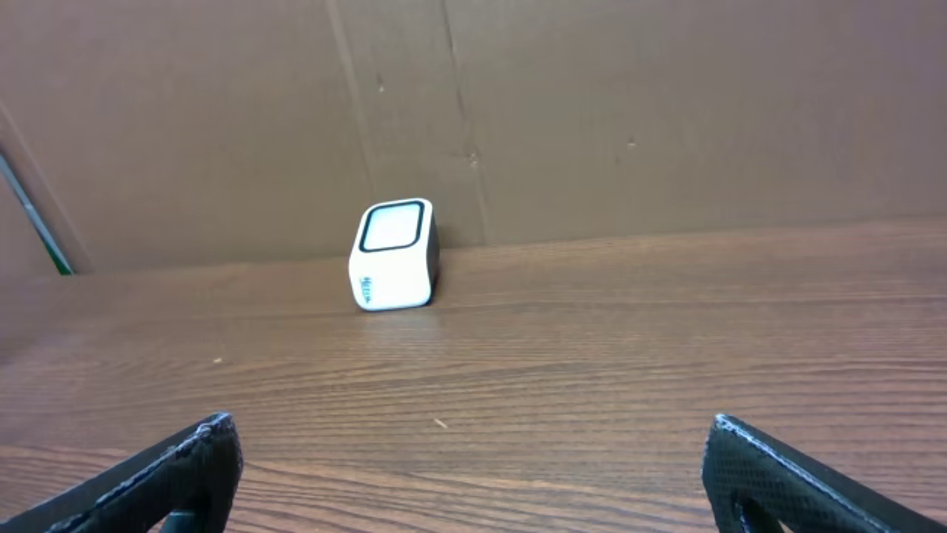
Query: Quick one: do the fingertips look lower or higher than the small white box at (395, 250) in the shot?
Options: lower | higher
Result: lower
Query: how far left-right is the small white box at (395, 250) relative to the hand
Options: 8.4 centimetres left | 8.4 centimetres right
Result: 8.4 centimetres left
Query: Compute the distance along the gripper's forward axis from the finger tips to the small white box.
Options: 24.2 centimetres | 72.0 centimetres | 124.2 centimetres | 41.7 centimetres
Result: 41.7 centimetres
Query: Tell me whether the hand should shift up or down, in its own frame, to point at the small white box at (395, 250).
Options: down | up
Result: down
